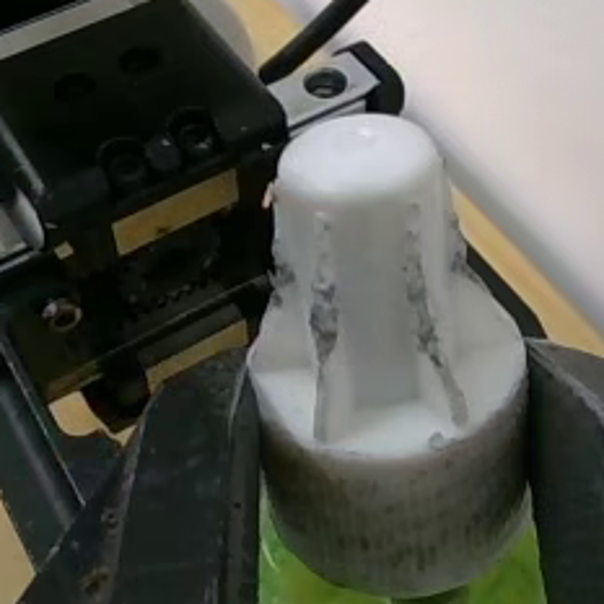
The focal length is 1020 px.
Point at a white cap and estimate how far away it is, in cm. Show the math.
Location: (387, 361)
Endpoints: (387, 117), (387, 594)
Apparent span = 594 - 117 = 477 px
Real span ≈ 4.3 cm
Distance from the camera = focal length * real span / apparent span = 1020 * 4.3 / 477 = 9.2 cm
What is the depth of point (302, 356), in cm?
8.9
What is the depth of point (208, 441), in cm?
7.8
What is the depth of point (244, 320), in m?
0.16
